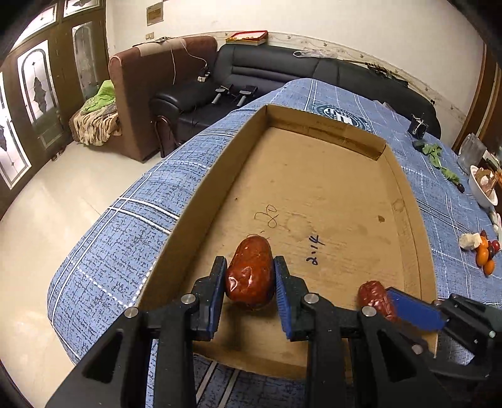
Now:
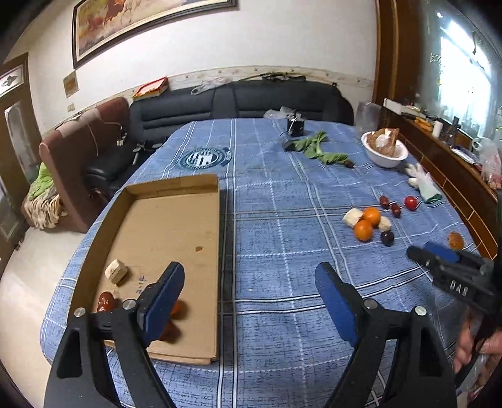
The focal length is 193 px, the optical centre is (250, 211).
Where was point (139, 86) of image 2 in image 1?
[233, 31]
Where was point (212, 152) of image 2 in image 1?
[349, 116]
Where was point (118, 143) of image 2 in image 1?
[198, 78]
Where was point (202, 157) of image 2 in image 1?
[341, 116]
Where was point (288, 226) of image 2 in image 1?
[439, 226]
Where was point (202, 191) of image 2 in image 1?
[361, 152]
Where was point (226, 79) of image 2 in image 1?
[332, 54]
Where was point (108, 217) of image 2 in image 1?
[242, 132]
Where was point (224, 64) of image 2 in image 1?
[331, 39]
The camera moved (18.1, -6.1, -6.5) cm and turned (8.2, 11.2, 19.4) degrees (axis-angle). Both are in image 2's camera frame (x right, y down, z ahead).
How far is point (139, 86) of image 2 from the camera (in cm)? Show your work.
Match in image 1: (233, 31)
Lens distortion: too large to triangulate
Depth by eye ~ 132.4 cm
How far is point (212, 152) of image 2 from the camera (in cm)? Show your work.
Match in image 1: (349, 116)
Lens distortion: too large to triangulate
Depth by eye ~ 50.5 cm
